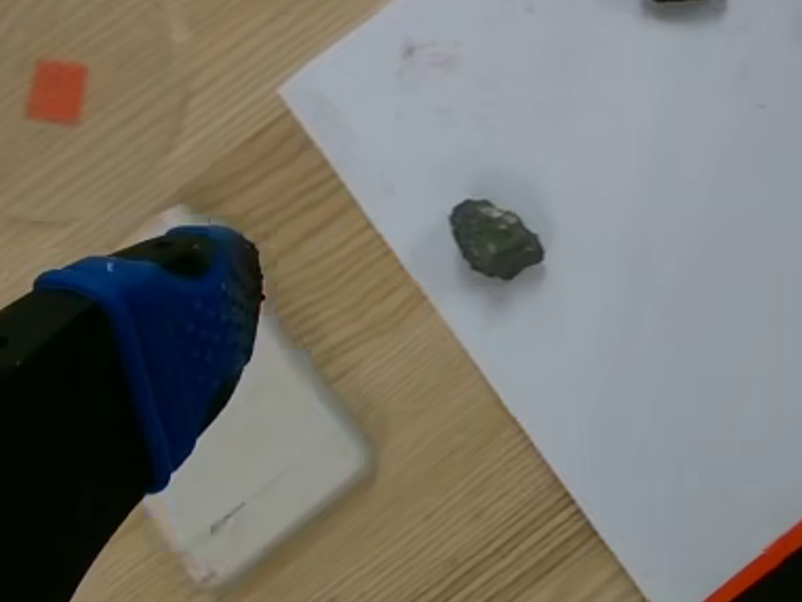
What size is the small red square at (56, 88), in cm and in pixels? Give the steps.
Real span ≈ 2.0 cm
Edges: (52, 121), (61, 62)
Span in pixels = √((61 − 52)² + (121 − 62)²) = 60 px
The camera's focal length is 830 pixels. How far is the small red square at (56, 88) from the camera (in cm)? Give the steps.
Depth = focal length × real span ÷ span in pixels = 830 × 2.0 ÷ 60 = 27.7 cm
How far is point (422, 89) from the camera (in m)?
0.266
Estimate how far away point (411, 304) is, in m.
0.257
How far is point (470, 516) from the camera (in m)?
0.248
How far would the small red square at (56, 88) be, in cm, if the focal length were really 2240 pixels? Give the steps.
Depth = focal length × real span ÷ span in pixels = 2240 × 2.0 ÷ 60 = 74.7 cm
